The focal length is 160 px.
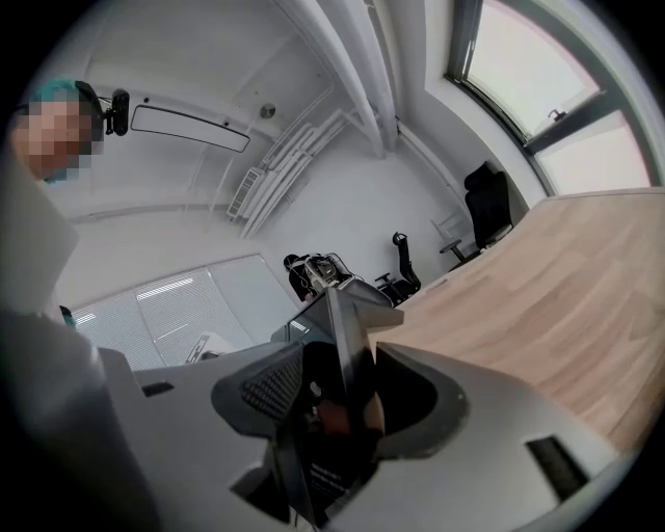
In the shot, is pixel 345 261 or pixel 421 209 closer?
pixel 421 209

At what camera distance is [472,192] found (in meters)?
1.11

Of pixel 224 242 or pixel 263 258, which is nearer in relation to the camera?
pixel 224 242

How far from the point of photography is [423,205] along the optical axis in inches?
75.31

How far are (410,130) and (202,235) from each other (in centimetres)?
341.9

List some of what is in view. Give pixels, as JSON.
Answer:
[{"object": "telephone", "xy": [338, 395]}, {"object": "tabletop", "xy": [539, 302]}]

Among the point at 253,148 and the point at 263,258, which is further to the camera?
the point at 263,258

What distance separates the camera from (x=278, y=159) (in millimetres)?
2054

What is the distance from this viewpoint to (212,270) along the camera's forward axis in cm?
205.1

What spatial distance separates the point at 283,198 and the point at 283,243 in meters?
0.85

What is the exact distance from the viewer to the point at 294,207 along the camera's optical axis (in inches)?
105.47

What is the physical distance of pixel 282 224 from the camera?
9.303 ft

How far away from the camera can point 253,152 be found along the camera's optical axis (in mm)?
2009

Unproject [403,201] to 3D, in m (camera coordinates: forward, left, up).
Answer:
(2.009, -0.960, 0.909)

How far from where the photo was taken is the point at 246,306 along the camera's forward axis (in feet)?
7.14

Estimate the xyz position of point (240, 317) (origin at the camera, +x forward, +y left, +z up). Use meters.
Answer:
(2.008, 1.354, -0.738)

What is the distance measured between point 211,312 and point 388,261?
8.461ft

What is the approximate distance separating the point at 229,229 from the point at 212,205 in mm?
726
